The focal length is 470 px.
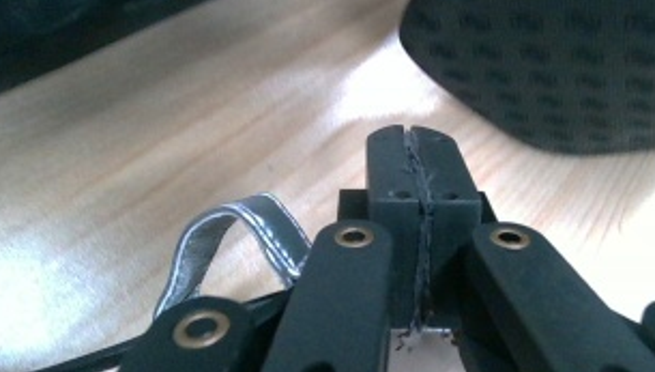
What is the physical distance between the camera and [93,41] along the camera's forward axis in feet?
0.48

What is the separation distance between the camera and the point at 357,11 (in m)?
0.17

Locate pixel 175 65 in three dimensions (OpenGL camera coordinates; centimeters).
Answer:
(-4.8, 3.9, -15.3)

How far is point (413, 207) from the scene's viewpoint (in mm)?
85

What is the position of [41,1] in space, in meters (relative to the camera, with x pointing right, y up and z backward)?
(-0.081, 0.053, -0.140)

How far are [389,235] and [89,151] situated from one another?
0.10 meters

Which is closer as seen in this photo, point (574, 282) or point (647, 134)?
point (574, 282)

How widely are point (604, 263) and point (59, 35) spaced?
0.660ft

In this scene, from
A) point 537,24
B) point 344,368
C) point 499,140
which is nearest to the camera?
point 344,368

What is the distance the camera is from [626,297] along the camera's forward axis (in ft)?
0.56

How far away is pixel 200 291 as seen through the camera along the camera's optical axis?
13.1 centimetres

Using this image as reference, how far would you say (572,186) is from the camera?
178 millimetres

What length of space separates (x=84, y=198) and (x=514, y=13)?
0.13 metres

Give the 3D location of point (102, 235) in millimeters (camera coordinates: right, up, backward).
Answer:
(-62, -14, -137)

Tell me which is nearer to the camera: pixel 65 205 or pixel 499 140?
pixel 65 205

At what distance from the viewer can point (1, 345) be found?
0.412 ft

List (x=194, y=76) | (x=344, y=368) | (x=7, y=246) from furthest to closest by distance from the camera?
(x=194, y=76)
(x=7, y=246)
(x=344, y=368)

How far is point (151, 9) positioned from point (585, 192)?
0.563ft

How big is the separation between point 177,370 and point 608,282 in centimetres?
17.1

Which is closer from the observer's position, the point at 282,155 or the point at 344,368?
the point at 344,368

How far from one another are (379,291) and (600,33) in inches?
3.48

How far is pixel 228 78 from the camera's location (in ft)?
0.51

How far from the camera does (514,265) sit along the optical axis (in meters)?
0.07
